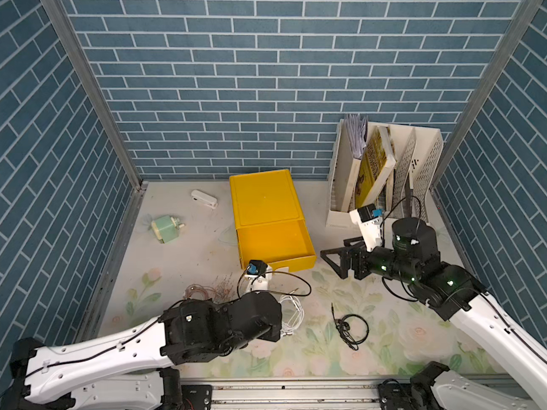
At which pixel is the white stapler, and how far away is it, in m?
(198, 196), 1.151 m
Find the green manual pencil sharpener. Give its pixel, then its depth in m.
(166, 227), 0.997 m
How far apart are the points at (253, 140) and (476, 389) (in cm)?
92.1
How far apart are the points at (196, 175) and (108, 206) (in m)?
0.341
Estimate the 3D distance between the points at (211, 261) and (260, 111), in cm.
52.3
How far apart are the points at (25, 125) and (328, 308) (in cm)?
89.5
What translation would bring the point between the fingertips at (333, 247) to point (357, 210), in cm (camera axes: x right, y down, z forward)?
3.3, -8.6, -8.1
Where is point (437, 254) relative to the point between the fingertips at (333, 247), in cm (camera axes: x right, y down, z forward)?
15.1, -1.0, -17.4
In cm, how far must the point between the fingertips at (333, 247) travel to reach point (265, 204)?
24.4
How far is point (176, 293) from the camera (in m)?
0.925
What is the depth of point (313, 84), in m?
0.958
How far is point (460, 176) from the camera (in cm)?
110.0
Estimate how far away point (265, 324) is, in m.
0.470
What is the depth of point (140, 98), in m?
0.986
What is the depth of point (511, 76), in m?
0.870
